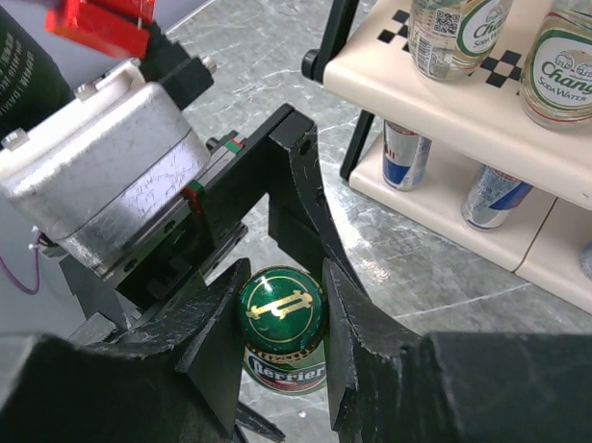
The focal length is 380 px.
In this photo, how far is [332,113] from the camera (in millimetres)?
577

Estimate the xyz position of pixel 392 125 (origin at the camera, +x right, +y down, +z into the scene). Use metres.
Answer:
(0.094, -0.094, 0.369)

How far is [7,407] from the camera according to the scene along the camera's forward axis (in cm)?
3.1

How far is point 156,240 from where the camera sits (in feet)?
0.482

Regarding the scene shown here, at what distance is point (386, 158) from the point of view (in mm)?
435

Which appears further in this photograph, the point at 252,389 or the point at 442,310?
the point at 442,310

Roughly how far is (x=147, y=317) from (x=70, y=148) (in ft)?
0.348

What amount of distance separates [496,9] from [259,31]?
0.516m

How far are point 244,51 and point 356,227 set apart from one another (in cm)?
38.1

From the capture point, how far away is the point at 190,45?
69.2cm

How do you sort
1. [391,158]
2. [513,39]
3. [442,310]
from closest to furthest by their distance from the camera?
1. [513,39]
2. [391,158]
3. [442,310]

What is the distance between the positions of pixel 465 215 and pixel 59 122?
0.444 m

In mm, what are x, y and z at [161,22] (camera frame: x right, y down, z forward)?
(-265, -392, 739)

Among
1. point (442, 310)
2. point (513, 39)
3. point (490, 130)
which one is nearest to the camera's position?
point (490, 130)

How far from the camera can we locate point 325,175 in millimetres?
545

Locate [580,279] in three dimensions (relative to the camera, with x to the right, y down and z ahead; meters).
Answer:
(0.312, 0.063, 0.408)

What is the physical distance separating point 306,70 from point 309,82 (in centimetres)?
28.3

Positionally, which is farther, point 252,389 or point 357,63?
point 357,63

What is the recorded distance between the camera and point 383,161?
456 millimetres

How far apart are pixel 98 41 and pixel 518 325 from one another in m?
0.482

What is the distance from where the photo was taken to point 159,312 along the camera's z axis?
170 mm

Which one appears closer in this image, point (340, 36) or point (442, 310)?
point (340, 36)

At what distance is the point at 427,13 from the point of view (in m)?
0.247
